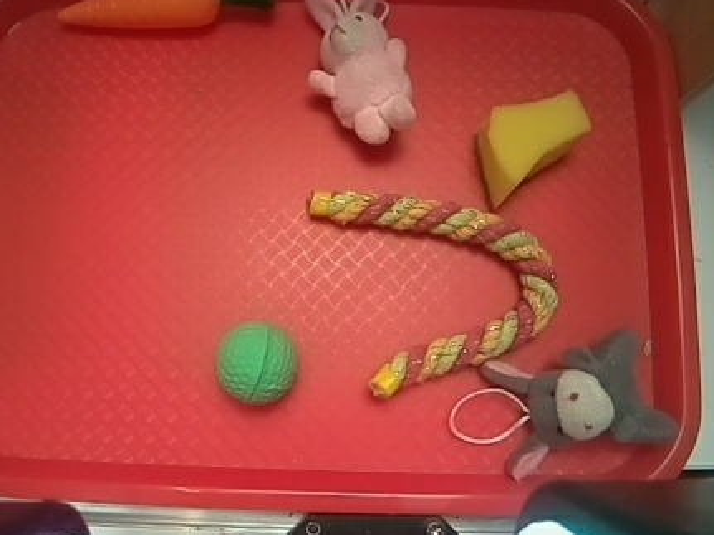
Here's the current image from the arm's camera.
Side to side, the width of the sponge located at (525, 138) is about 0.040 metres.
In camera coordinates, the sponge located at (525, 138) has a depth of 0.271 metres.
The overall length of the sponge located at (525, 138) works out to 0.061 metres.
